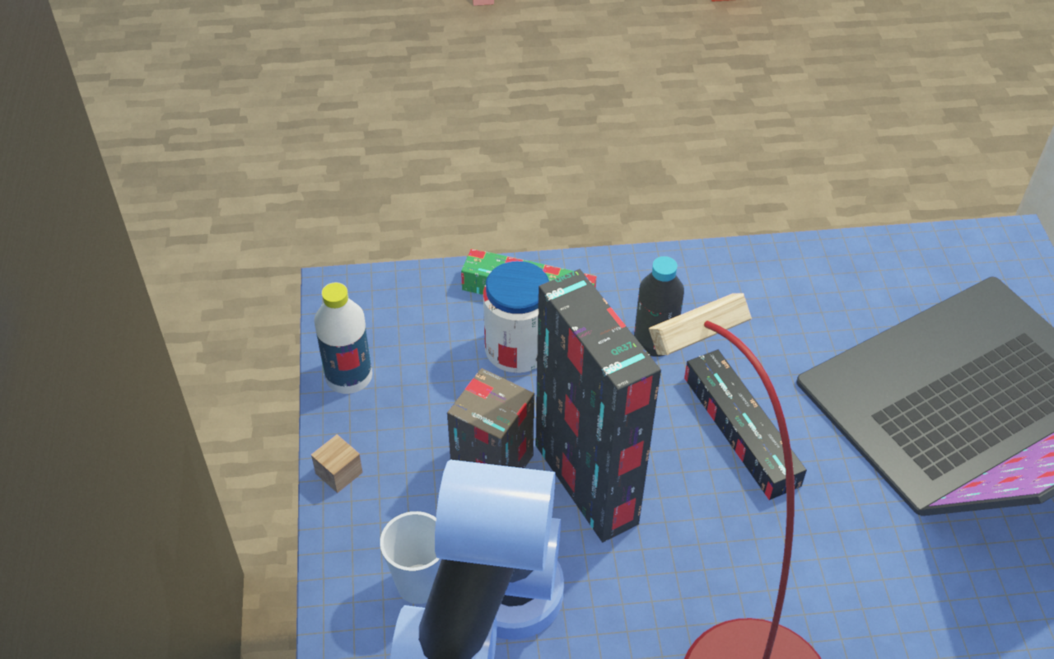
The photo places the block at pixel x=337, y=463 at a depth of 1.47 metres.
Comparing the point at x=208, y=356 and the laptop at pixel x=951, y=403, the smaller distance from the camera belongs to the laptop at pixel x=951, y=403.
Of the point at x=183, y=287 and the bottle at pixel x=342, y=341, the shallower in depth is the bottle at pixel x=342, y=341.
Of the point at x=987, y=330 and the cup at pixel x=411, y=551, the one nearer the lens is the cup at pixel x=411, y=551.
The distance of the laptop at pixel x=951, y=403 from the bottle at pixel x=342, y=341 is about 0.76 metres.
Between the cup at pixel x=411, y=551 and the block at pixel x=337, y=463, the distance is 0.15 metres.
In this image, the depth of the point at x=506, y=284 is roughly 1.53 metres.
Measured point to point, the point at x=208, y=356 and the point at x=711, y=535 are 1.55 metres apart.
